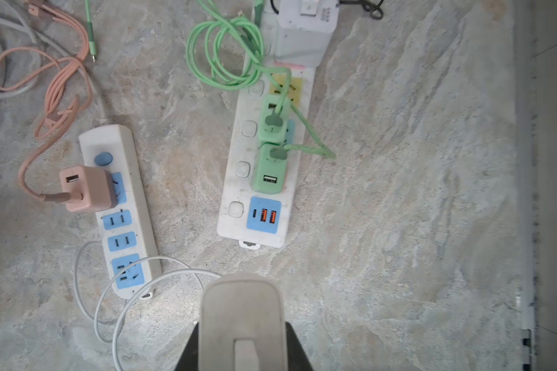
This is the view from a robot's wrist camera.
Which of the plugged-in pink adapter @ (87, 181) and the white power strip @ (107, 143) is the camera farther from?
the white power strip

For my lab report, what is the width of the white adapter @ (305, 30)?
48 millimeters

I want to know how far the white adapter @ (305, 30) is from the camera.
208 millimeters

